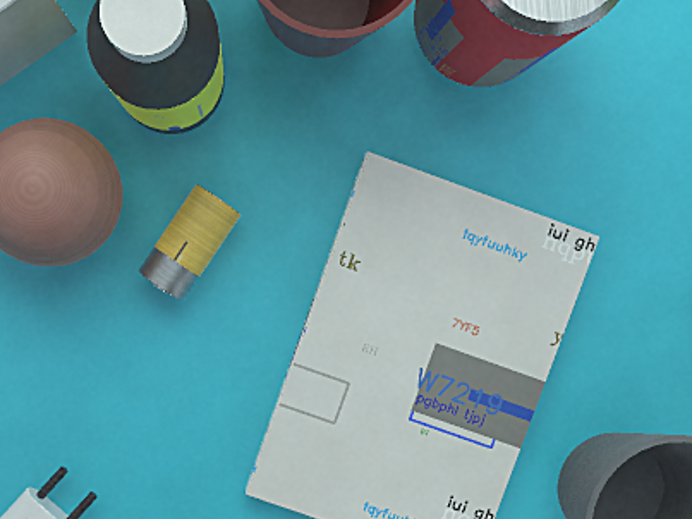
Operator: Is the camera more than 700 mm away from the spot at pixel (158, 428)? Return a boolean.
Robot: False
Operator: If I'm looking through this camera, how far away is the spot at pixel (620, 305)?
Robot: The camera is 517 mm from the spot at pixel (620, 305).
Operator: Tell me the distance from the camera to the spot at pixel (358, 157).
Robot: Depth: 505 mm.
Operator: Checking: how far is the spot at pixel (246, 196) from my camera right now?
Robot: Depth: 499 mm.
